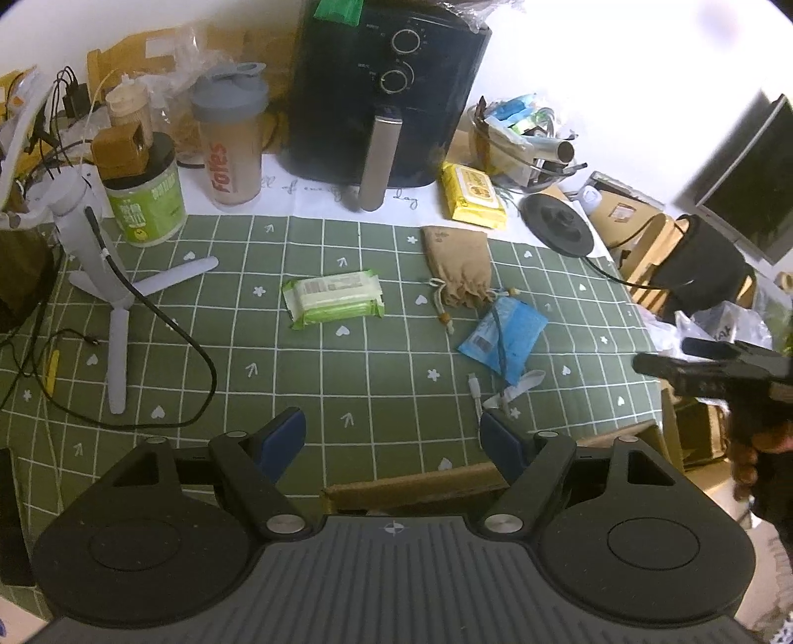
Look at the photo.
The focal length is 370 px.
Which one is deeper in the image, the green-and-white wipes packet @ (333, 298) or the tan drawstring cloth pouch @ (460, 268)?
tan drawstring cloth pouch
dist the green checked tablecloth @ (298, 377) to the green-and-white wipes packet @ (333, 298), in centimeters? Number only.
9.2
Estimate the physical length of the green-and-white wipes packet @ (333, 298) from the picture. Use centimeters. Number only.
10.8
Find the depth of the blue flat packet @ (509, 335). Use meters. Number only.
0.433
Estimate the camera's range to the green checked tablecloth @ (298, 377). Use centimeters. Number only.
36.3
